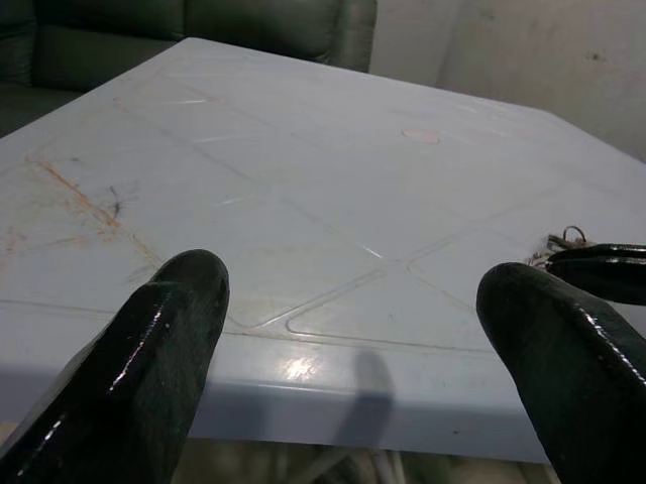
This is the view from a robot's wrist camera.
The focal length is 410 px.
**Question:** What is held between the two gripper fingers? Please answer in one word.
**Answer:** Nothing

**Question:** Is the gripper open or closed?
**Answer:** Open

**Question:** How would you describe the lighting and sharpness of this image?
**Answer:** Dim and slightly soft

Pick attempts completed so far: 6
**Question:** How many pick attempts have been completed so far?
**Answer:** So far, 6 pick attempts have been completed.

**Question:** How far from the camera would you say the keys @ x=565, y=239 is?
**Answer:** 346 millimetres

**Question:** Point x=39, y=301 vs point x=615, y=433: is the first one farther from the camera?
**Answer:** yes

